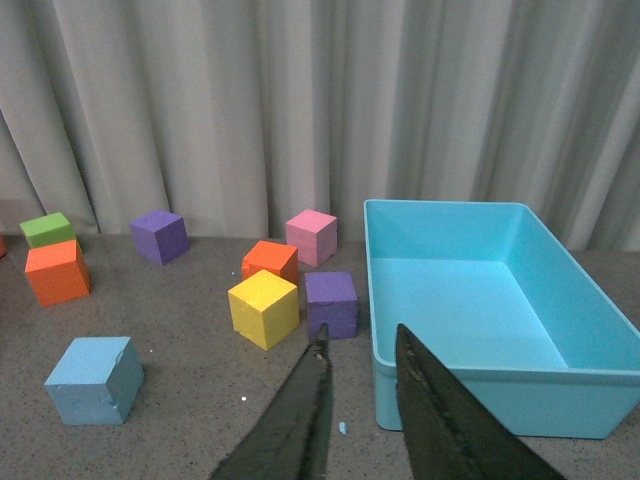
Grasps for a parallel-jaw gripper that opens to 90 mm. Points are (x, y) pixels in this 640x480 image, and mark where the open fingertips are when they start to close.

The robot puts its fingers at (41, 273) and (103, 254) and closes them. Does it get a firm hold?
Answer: No

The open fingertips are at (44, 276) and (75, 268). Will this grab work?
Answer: No

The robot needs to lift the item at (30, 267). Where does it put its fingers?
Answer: [[26, 281], [92, 264]]

